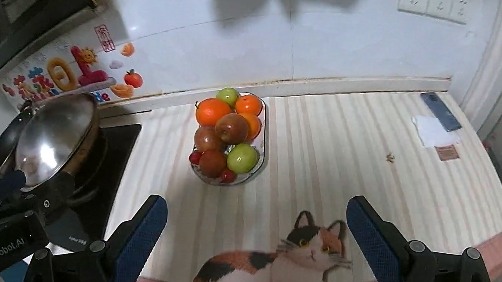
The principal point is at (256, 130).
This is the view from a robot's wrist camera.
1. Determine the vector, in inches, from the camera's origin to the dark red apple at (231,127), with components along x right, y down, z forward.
(-1.8, -0.4, 17.2)
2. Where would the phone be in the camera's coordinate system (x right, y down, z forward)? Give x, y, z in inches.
(20.9, -3.9, 21.2)
